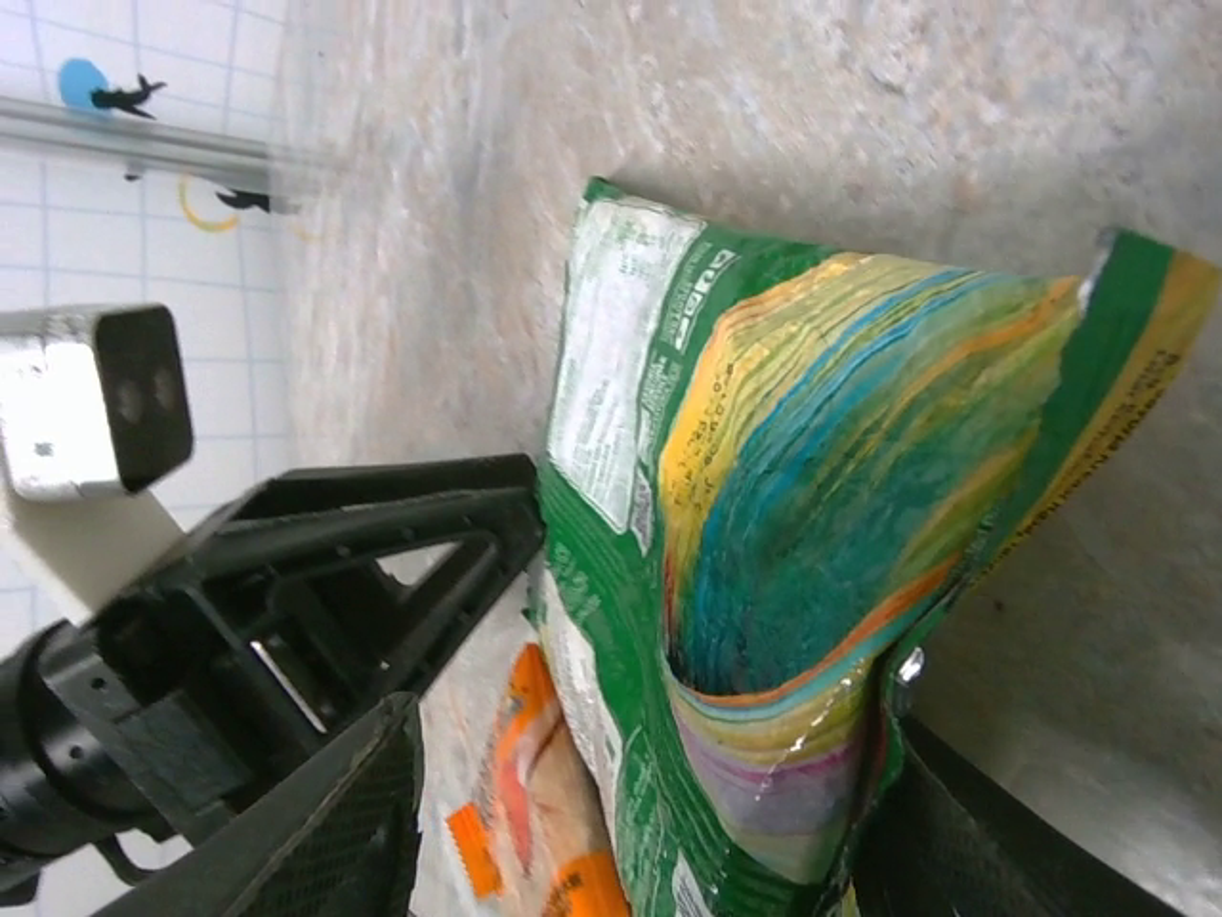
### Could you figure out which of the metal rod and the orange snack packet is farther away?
In this photo, of the metal rod and the orange snack packet, the more distant one is the metal rod.

